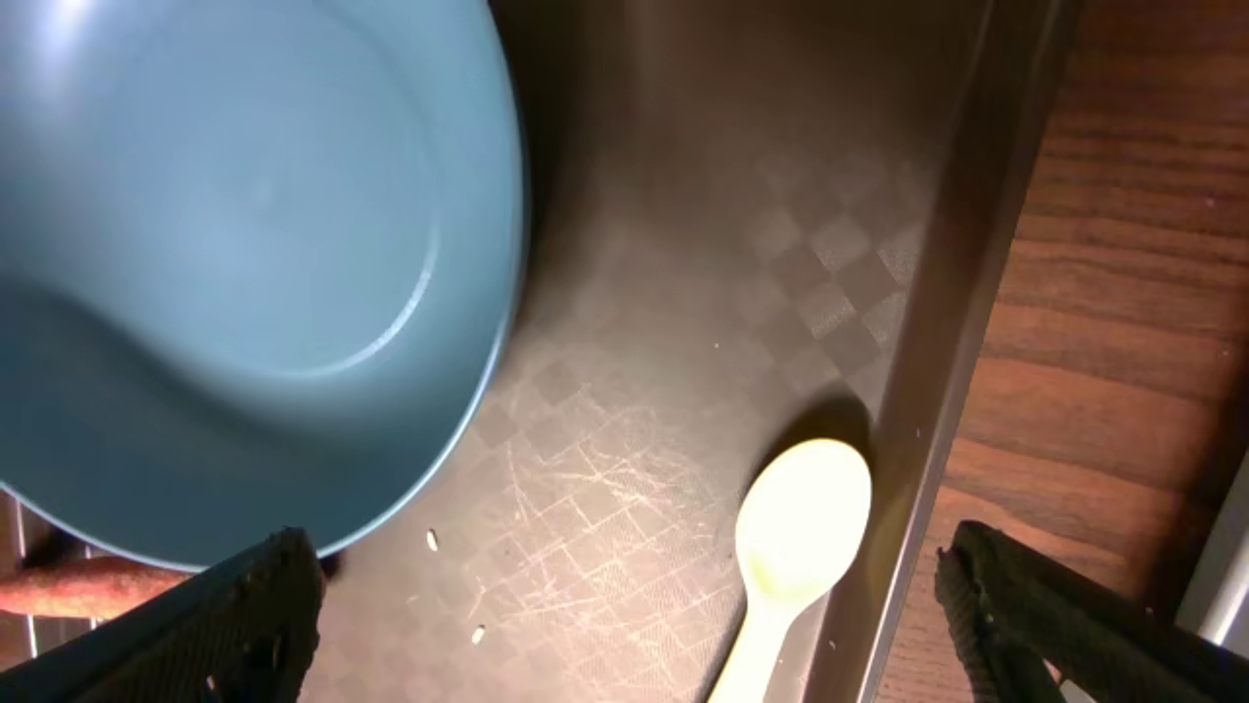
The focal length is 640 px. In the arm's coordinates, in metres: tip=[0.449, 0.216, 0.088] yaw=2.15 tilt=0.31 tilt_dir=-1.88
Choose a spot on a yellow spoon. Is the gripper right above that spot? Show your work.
Yellow spoon: at (808, 498)
Going straight down, the gripper lands at: (683, 412)
Gap right in the image: about 0.036 m
Gap up in the image: about -0.019 m
Image right, in the arm's axes = (cos(yaw), sin(yaw)) = (cos(2.15), sin(2.15)) = (-0.547, 0.837)
Image up, in the arm's axes = (-sin(yaw), cos(yaw)) = (-0.837, -0.547)
Move = gap right * image right + gap up * image up = 0.036 * (-0.547, 0.837) + (-0.019) * (-0.837, -0.547) = (-0.004, 0.041) m
New position = tip + move = (0.449, 0.216) + (-0.004, 0.041) = (0.445, 0.257) m
Length of the move = sqrt((-0.004)^2 + 0.041^2) = 0.041 m
Lined up (within 0.02 m)? 0.041 >= 0.02, so no
